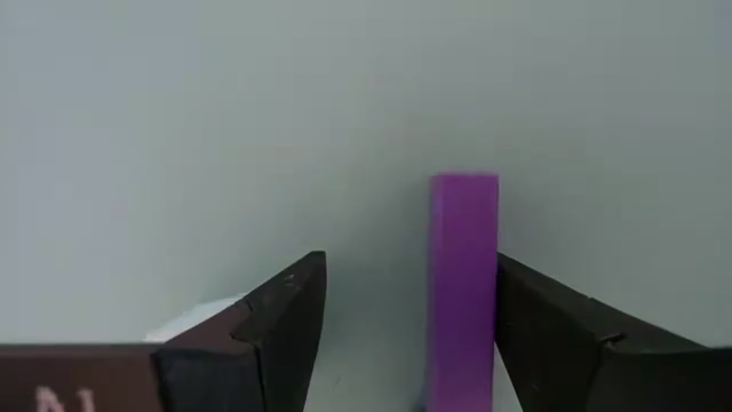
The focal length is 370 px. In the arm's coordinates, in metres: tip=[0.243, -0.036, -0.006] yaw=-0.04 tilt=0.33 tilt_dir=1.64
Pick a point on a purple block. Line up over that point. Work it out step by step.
Purple block: at (463, 286)
Going straight down, the gripper lands at: (402, 272)
Error right in the picture ~ 0.014 m
Error up in the picture ~ 0.001 m
Picture right, in the arm's axes = (cos(yaw), sin(yaw)) = (cos(-0.04), sin(-0.04)) = (0.999, -0.040)
Picture up, in the arm's axes = (-sin(yaw), cos(yaw)) = (0.040, 0.999)
Move = error right * picture right + error up * picture up = 0.014 * (0.999, -0.040) + 0.001 * (0.040, 0.999) = (0.014, 0.000) m
Goal = tip + move = (0.243, -0.036) + (0.014, 0.000) = (0.257, -0.036) m
Length of the move = sqrt(0.014**2 + 0.000**2) = 0.014 m
Lined up before moving (within 0.02 m)? 0.014 < 0.02, so yes
